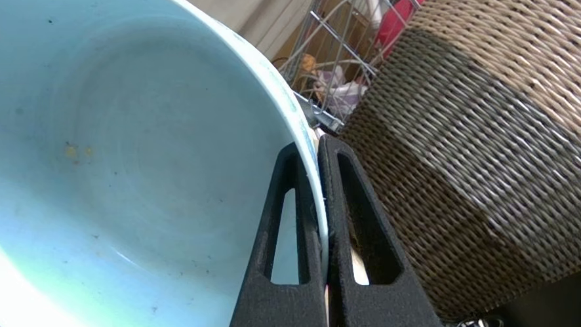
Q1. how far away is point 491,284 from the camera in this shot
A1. 0.520 meters

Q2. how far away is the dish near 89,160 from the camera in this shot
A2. 0.171 meters

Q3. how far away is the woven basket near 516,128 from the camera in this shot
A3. 0.481 meters

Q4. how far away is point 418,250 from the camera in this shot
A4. 0.532 meters

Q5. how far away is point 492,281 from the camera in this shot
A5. 0.518 meters

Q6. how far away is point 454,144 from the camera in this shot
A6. 0.516 meters

